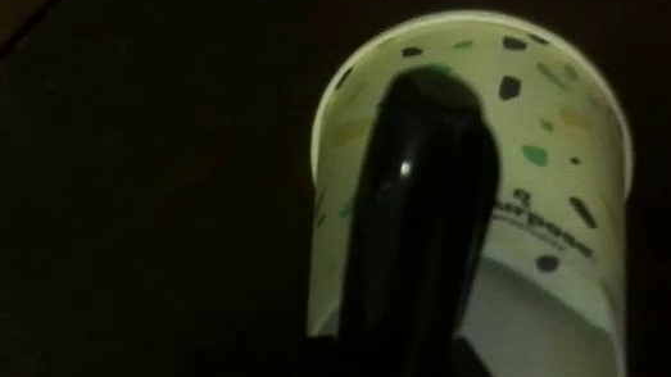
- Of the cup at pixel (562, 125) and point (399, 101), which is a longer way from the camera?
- The cup at pixel (562, 125), I'd say.
